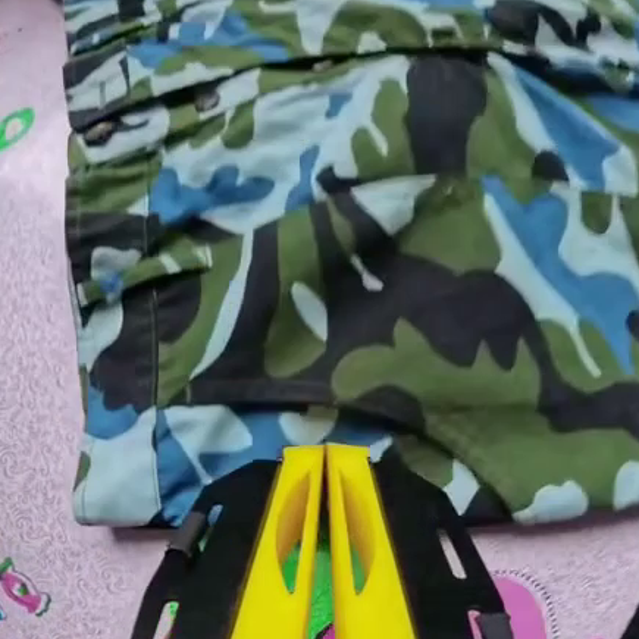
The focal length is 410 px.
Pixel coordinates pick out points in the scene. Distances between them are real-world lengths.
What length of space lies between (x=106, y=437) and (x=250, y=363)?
89mm

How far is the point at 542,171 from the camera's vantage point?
256mm

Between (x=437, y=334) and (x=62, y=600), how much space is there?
0.278m

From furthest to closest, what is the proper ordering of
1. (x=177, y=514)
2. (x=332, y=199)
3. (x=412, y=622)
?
(x=332, y=199) > (x=177, y=514) > (x=412, y=622)

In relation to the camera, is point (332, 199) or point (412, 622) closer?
point (412, 622)

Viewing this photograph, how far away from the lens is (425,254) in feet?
0.772

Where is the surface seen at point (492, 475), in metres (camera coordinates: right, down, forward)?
(0.091, 0.075, 0.193)

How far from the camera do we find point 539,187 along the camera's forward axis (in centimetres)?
25.2

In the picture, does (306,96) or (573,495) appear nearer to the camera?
(573,495)

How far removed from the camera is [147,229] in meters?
0.238

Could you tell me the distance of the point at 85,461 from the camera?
0.633ft

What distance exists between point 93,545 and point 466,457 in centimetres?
22.1

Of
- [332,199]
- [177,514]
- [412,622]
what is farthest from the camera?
[332,199]

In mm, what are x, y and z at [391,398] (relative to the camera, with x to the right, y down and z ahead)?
(37, 39, 206)

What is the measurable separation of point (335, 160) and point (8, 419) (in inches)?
10.14

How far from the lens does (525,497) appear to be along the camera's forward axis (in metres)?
0.185

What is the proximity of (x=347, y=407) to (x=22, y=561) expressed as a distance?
231 millimetres

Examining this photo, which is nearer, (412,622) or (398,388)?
(412,622)

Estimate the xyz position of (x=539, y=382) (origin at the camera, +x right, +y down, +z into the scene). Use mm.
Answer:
(122, 28, 212)

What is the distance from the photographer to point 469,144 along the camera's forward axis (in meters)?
0.252

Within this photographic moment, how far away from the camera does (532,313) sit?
0.741ft

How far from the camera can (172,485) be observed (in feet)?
0.612

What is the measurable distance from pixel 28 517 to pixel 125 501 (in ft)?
0.301
